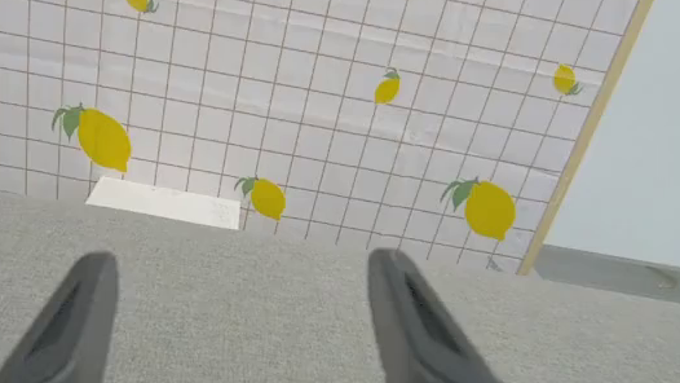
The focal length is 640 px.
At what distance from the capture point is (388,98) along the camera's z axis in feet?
3.10

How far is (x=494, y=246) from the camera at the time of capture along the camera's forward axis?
1069 mm

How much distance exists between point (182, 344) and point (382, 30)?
2.202ft

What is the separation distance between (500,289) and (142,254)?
0.811ft

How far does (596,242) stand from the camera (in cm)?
132.0

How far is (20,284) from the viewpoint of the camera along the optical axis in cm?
32.8

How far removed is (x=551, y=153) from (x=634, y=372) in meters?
0.64

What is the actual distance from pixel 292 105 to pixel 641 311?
560mm

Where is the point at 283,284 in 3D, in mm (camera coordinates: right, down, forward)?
(-35, 57, 393)

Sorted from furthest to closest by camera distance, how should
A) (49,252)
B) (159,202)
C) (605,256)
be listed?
1. (605,256)
2. (159,202)
3. (49,252)

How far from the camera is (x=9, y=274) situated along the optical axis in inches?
13.21

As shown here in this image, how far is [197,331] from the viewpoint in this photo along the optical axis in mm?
327

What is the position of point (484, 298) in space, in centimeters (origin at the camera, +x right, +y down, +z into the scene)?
(9.4, 7.1, 44.7)

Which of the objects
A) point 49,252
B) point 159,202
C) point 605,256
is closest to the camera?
point 49,252

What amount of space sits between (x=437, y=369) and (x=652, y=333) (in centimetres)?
41.0

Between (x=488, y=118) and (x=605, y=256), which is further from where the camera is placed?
(x=605, y=256)

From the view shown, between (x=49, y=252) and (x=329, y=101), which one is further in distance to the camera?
(x=329, y=101)

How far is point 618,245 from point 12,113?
1.12m

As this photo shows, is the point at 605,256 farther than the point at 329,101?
Yes

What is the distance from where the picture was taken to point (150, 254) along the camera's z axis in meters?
0.39

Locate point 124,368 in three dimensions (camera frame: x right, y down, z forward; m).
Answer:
(-0.101, 0.084, 0.286)

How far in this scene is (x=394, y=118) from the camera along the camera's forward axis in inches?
37.70

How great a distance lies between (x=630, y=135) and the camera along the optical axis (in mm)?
1227
